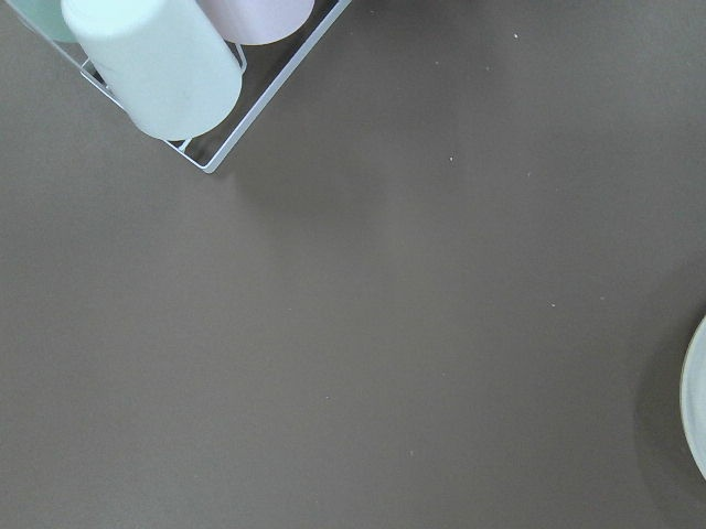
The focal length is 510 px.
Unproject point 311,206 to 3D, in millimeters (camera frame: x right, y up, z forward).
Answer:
(-32, 47, 392)

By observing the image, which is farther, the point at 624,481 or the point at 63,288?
the point at 63,288

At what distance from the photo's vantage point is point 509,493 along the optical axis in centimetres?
36.9

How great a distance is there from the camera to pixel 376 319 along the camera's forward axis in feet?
1.26

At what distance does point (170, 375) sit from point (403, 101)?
0.27 meters

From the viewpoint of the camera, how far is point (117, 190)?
0.40 metres

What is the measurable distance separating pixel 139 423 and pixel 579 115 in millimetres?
405

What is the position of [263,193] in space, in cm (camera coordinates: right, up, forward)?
(-7.0, 5.7, 39.5)

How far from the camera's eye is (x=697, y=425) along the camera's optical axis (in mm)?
361

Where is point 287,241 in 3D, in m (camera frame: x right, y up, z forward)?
(-0.050, 0.020, 0.391)

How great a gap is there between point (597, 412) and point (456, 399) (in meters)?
0.10

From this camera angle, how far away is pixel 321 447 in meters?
0.38

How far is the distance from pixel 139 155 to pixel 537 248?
0.31 metres

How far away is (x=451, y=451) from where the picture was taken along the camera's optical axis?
373 millimetres

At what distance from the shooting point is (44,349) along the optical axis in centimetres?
39.2

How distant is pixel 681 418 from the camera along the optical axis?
368mm

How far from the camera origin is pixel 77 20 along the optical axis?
0.786 ft

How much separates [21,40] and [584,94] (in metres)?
0.45

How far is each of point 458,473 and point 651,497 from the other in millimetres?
138
